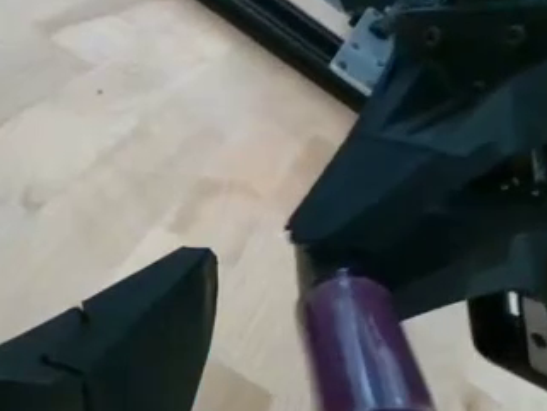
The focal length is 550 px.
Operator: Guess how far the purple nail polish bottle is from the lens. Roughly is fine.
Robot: ~8 centimeters.
